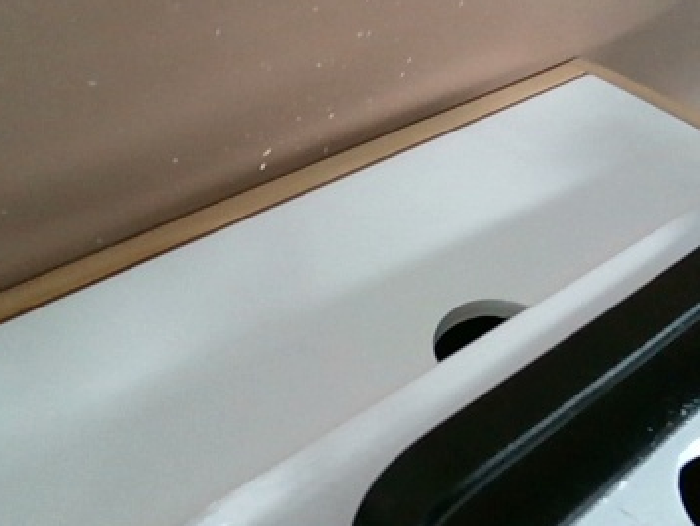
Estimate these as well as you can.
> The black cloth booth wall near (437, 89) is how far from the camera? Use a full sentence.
I'd need a view that shows the black cloth booth wall, and this one doesn't.
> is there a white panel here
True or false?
True.
